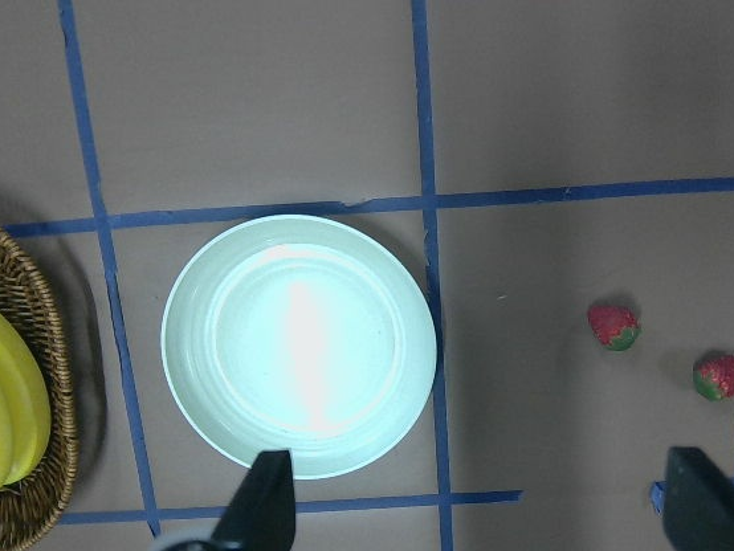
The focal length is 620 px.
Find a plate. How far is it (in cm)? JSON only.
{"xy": [300, 347], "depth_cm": 46.5}
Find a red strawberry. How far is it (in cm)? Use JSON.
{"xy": [615, 325], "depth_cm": 44.2}
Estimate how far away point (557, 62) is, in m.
0.427
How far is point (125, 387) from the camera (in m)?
0.478
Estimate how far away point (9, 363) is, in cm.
42.7
